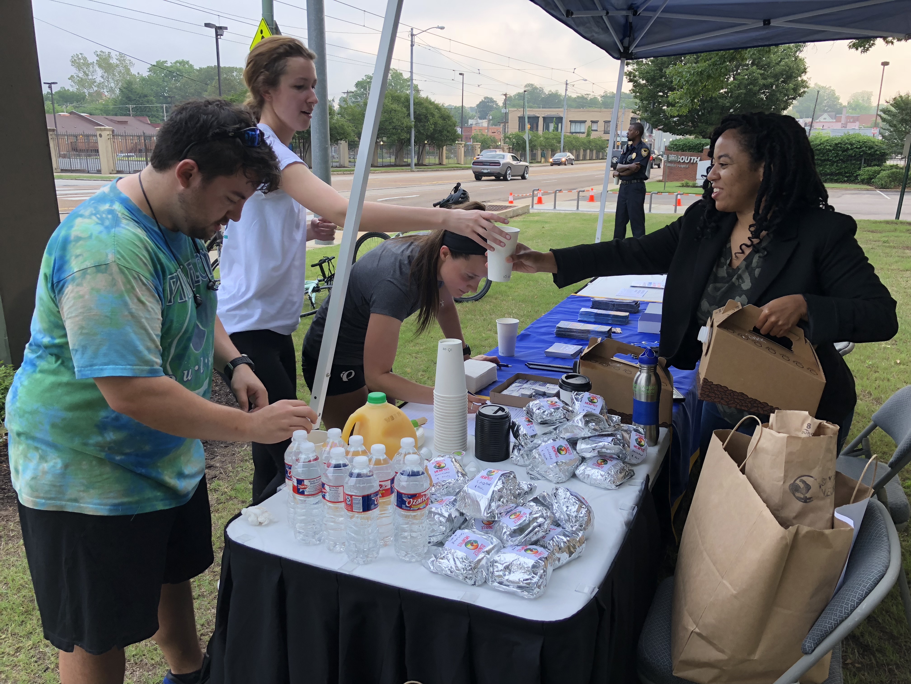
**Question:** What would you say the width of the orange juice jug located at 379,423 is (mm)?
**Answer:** 152

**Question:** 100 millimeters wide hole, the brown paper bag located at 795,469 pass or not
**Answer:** Nope.

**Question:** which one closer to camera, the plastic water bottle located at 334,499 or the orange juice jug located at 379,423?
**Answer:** plastic water bottle

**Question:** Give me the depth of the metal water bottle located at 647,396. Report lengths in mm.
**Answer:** 1845

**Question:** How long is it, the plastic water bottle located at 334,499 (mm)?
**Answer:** 194

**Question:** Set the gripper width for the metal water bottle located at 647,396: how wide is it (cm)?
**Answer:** 7.1

